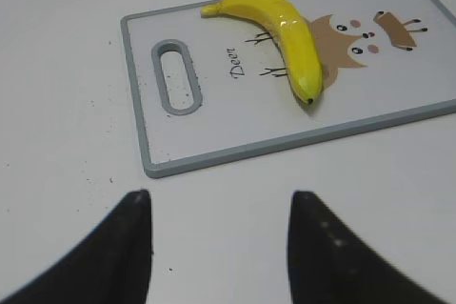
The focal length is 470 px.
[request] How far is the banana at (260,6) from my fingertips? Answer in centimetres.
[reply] About 40 cm straight-line.
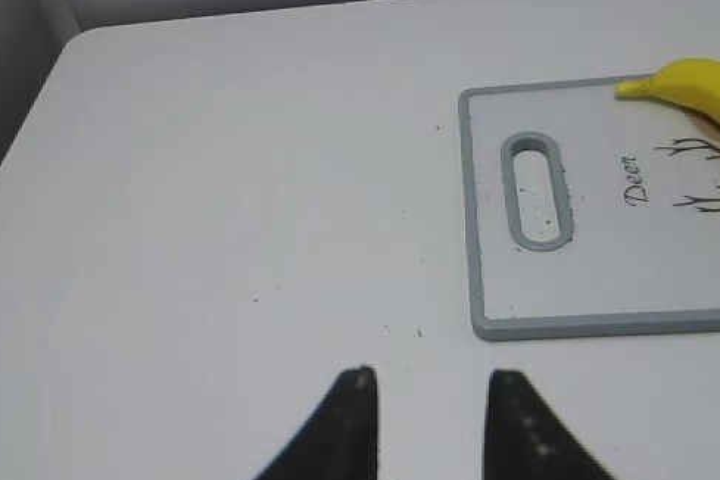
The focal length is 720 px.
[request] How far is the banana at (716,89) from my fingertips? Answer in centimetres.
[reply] About 42 cm straight-line.
